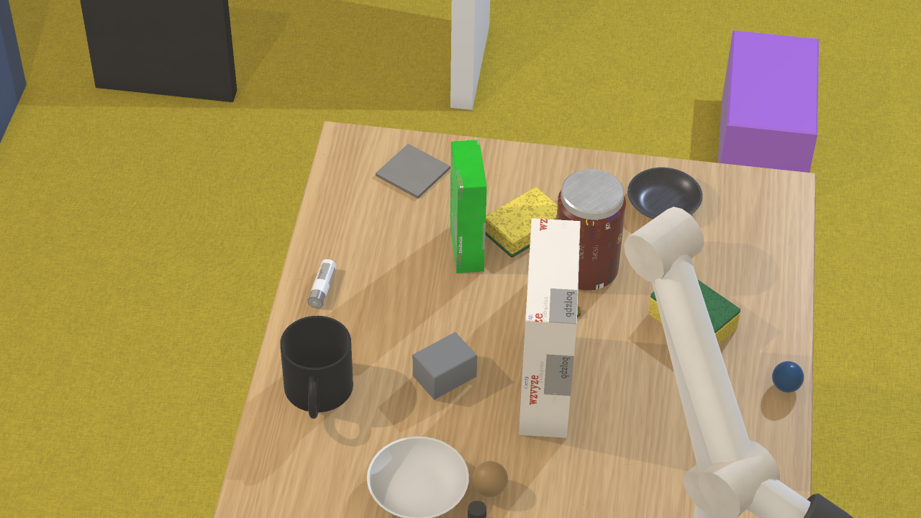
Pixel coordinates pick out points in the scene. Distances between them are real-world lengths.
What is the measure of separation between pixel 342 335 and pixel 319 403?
89 millimetres

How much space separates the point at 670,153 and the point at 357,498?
1878mm

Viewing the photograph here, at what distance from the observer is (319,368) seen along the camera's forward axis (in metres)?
2.244

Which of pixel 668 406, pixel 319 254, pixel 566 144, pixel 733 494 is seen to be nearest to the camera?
pixel 733 494

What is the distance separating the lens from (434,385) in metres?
2.298

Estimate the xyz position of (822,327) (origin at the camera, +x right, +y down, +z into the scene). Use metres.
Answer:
(0.704, 0.134, 3.605)

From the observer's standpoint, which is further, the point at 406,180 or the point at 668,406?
the point at 406,180

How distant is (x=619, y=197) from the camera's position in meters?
2.357

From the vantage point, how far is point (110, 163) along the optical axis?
12.760 feet

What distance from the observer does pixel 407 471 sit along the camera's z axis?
2.239m

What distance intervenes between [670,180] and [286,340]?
619 mm

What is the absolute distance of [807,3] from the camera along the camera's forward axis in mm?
4278

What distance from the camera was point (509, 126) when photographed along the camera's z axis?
3983 millimetres

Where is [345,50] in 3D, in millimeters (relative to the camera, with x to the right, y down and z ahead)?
(-259, -468, 4146)

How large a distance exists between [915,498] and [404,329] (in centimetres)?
133.4

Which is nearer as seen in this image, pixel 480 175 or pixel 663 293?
pixel 663 293

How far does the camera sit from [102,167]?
388.0 centimetres
